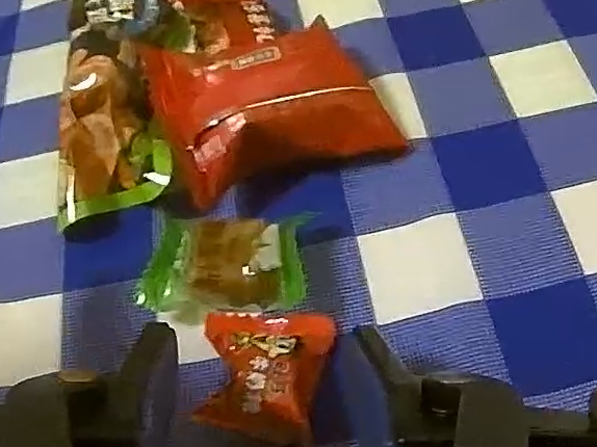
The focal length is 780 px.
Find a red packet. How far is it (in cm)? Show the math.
Position in the image: (273, 355)
Endpoints: (255, 436), (272, 316)
Apparent span = √((272 − 255)² + (436 − 316)²) = 121 px
Actual span ≈ 2.8 cm
Distance from the camera = focal length × actual span / apparent span = 780 × 2.8 / 121 = 18.0 cm
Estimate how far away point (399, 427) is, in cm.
9.3
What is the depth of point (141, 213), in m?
0.22
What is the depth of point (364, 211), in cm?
20.8
